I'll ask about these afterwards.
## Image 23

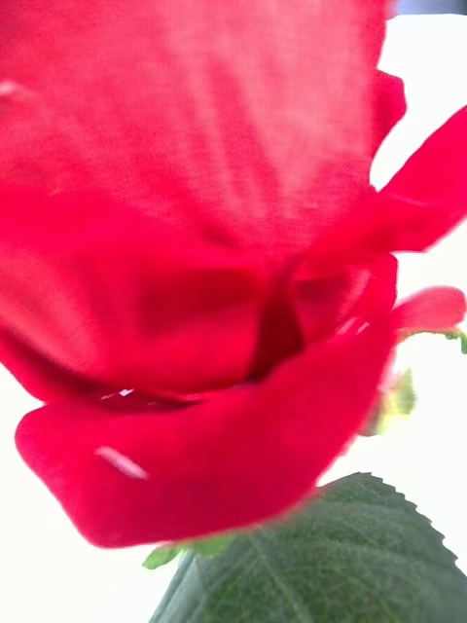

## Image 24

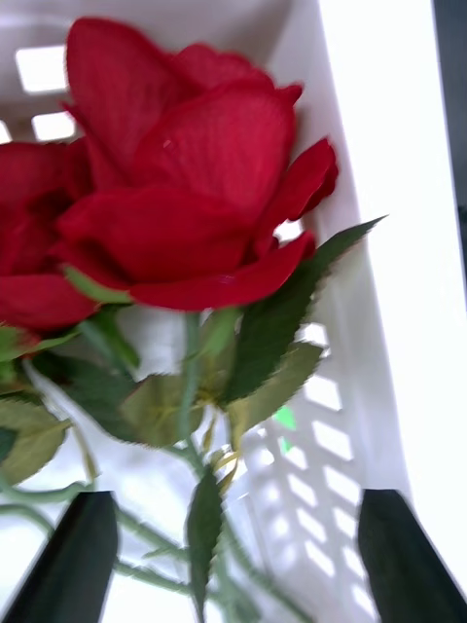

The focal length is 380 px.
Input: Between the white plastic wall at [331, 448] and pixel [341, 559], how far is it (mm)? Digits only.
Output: 72
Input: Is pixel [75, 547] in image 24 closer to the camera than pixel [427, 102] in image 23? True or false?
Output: True
